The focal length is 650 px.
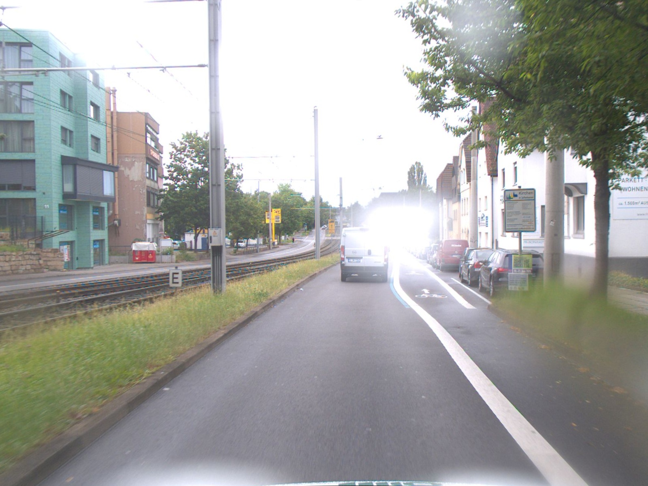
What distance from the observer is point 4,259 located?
37706 mm

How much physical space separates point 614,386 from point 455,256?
1309 inches

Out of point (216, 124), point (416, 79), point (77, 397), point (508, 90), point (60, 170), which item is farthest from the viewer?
point (60, 170)

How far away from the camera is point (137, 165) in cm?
7569

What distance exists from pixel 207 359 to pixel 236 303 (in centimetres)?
603

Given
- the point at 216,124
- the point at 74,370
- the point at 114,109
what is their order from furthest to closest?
the point at 114,109, the point at 216,124, the point at 74,370

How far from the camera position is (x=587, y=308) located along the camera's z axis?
42.5 ft

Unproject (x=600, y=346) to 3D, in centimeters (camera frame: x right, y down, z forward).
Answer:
(368, 131, 854)

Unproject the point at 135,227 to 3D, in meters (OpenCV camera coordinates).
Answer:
(-21.46, -1.67, 75.83)

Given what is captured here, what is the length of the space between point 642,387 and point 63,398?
5.63 m

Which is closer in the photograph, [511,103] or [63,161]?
[511,103]

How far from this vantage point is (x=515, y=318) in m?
12.9

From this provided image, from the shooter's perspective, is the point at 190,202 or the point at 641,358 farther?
the point at 190,202

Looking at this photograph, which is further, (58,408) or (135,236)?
(135,236)

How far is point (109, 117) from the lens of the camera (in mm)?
74368

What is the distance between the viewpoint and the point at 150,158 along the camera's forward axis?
7686 cm

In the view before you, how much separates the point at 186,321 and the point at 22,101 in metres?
48.1

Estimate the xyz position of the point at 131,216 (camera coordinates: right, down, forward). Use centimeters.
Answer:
(-2197, -291, 7574)

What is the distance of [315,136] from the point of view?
150 ft

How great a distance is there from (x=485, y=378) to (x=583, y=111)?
485cm

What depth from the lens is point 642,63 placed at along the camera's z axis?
7.54 metres

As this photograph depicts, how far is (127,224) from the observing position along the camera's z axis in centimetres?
7576

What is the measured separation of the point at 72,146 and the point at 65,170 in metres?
3.96
